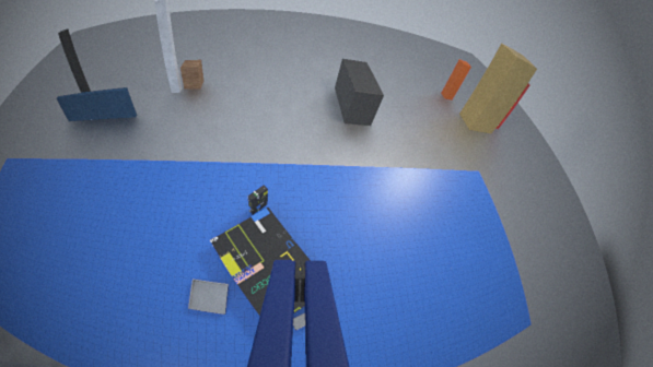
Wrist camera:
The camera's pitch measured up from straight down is 37°.
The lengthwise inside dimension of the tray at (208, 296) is 6 cm.
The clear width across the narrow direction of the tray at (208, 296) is 5 cm.
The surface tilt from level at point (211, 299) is 0°.
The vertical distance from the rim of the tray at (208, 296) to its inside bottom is 1 cm.
